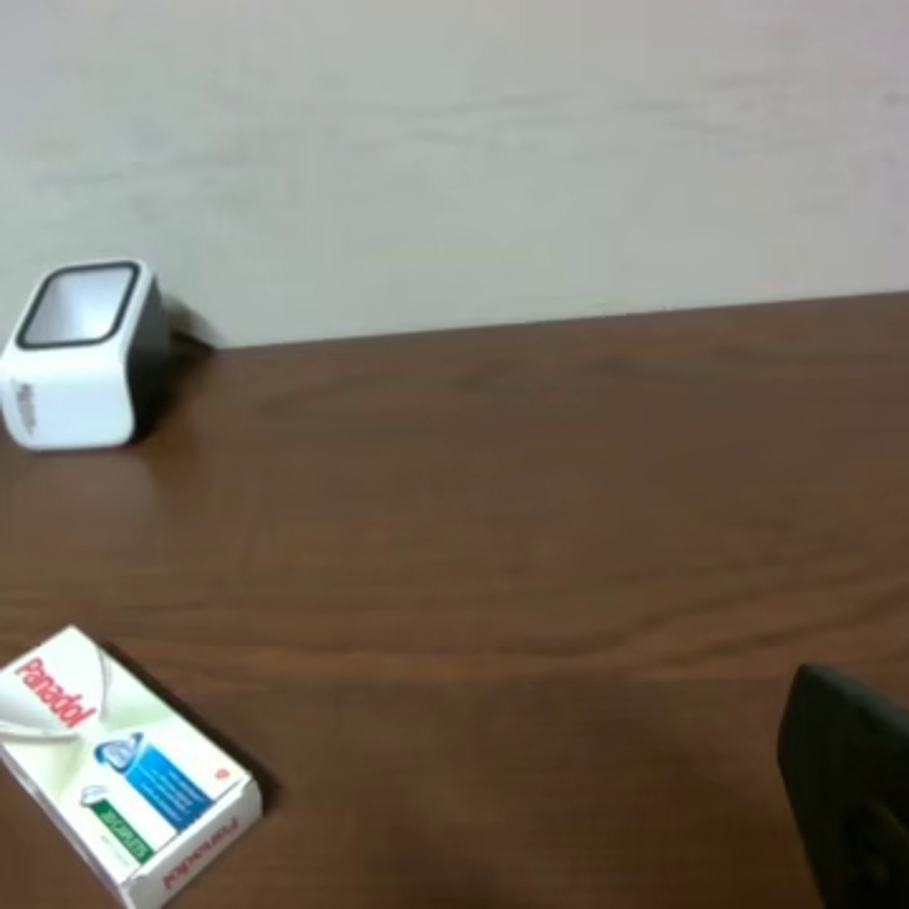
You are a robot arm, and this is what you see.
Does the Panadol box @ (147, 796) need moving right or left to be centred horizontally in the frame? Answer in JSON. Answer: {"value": "right"}
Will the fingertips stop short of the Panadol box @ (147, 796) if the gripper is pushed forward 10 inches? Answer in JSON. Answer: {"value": false}
